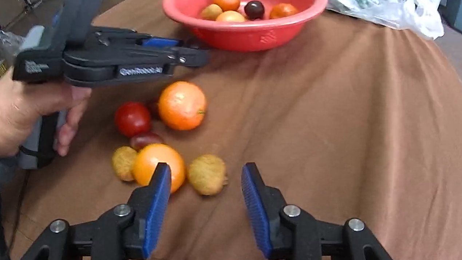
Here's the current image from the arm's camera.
To bring the tomato near (x=131, y=117) toward the small yellow fruit near (x=206, y=172), should the gripper drag it leftward in the image? Return JSON.
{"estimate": "no"}

Suppose this photo were printed on window glass so it reads correctly from indoors. Seen from indoors, is the tomato near (x=131, y=117) to the right or left of the small yellow fruit near (x=206, y=172)? Return JSON.
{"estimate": "left"}

